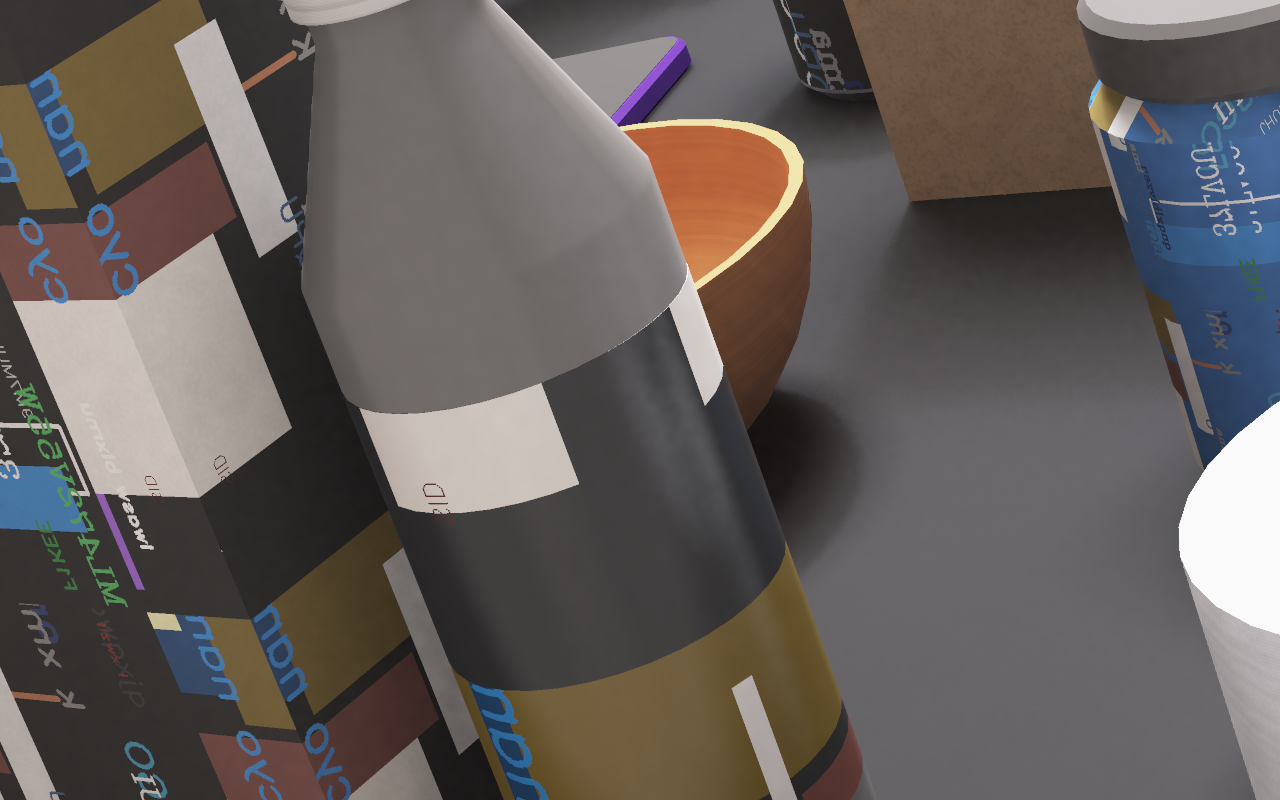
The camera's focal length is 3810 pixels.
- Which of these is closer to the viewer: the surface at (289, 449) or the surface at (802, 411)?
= surface at (289, 449)
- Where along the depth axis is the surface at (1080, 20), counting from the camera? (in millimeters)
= 664
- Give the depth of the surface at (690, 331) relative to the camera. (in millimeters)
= 579
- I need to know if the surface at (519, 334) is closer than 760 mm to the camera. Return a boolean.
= True
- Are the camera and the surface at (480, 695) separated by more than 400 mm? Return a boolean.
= True
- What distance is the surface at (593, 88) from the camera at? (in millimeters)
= 1019
